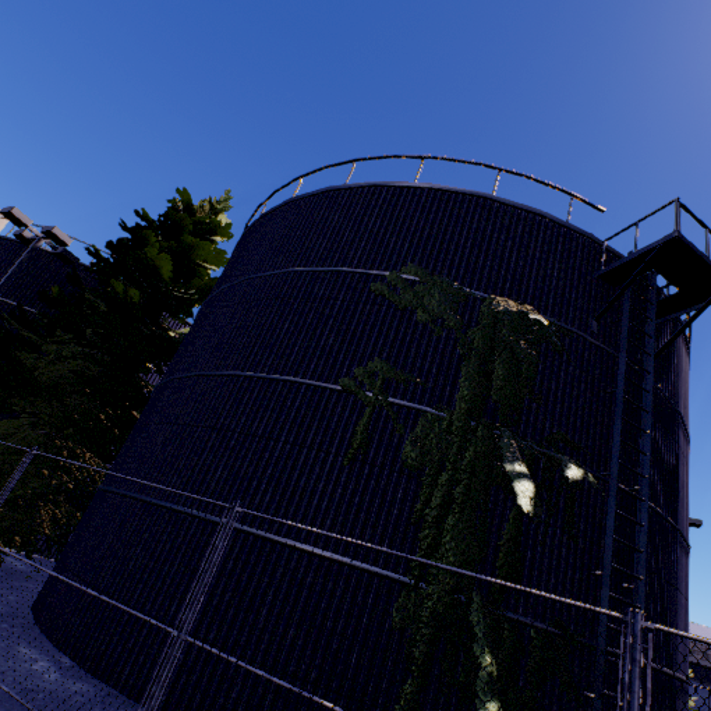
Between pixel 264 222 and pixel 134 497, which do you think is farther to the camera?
pixel 264 222

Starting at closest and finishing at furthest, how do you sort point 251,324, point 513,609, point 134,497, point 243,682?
point 243,682, point 513,609, point 134,497, point 251,324

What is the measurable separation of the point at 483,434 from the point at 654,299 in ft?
21.2

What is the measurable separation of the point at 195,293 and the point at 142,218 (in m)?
3.53

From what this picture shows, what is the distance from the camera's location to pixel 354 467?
8.30 meters

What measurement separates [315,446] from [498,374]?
3.99 m

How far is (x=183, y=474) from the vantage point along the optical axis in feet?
30.7

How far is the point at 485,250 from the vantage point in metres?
10.7

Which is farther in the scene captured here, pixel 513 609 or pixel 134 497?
pixel 134 497

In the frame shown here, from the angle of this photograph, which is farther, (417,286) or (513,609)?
(417,286)

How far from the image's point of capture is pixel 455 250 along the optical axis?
1069 cm

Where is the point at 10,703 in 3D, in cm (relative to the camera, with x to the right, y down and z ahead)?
(-451, 456, 587)

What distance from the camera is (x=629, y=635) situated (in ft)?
12.3

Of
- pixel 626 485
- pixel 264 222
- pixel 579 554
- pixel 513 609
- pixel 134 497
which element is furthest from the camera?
pixel 264 222

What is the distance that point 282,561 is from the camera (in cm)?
764

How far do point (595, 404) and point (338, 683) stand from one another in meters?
7.43

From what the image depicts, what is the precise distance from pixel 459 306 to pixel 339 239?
12.2ft

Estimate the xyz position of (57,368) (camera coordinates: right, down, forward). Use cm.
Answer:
(-964, 46, 1510)

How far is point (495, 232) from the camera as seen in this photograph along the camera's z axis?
36.0 feet

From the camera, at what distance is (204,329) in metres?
12.7

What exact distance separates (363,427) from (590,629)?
5531 millimetres

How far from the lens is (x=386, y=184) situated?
12170mm

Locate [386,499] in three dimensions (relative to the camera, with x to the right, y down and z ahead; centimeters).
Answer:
(58, 262, 795)
